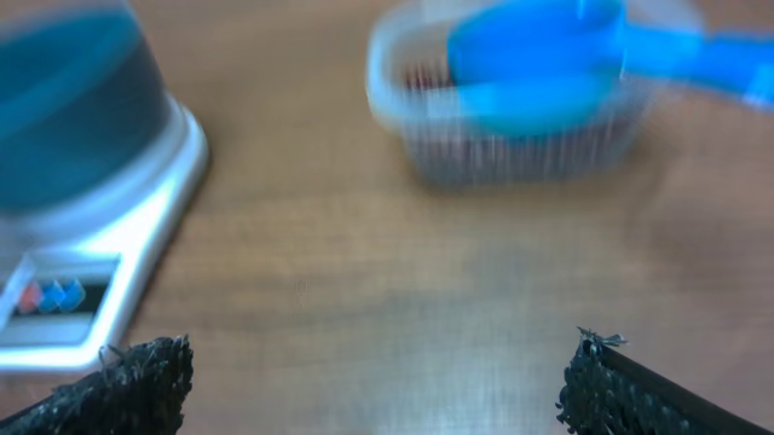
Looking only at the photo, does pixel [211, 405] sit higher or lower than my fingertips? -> In the photo, pixel [211, 405] appears lower than the fingertips.
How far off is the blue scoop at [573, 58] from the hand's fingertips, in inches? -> 6.2 in, roughly.
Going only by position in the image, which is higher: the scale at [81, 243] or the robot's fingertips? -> The scale at [81, 243] is higher in the image.
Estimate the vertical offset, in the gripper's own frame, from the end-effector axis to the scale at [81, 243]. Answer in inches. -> You'd move 1.8 in down.
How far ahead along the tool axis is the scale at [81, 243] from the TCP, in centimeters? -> About 14.3 cm.
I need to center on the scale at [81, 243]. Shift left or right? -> Going by the photo, left.
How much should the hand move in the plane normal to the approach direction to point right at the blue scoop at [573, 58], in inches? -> Move 3.3 in right and 2.5 in up.
